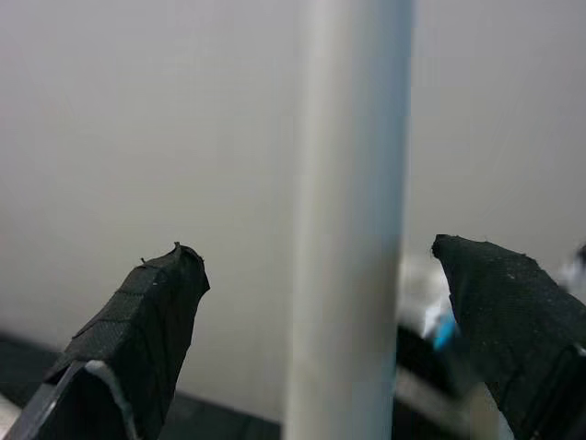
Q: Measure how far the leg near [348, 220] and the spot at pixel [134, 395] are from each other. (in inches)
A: approximately 2.4 inches
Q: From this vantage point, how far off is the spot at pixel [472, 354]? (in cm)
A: approximately 8.4 centimetres
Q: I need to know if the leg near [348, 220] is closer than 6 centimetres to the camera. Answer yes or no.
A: no
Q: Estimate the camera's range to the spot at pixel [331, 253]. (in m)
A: approximately 0.098 metres
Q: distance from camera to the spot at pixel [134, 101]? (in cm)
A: approximately 37.8 centimetres
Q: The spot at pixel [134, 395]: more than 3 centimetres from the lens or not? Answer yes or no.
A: yes
